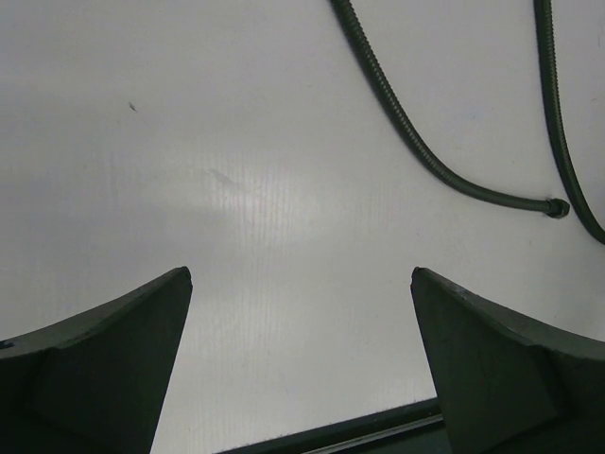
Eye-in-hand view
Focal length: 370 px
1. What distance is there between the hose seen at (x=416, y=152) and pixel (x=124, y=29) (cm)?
Approximately 25.3cm
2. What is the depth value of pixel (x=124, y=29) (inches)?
Approximately 9.5in
